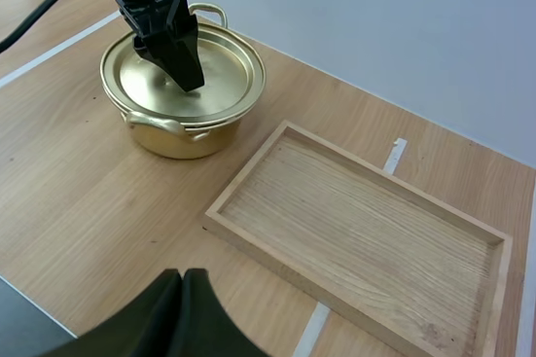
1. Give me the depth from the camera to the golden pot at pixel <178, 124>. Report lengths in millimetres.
328
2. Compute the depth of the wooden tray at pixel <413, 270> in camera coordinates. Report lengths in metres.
0.352
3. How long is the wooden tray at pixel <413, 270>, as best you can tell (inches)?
10.2
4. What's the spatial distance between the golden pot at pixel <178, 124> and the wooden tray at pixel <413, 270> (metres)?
0.256
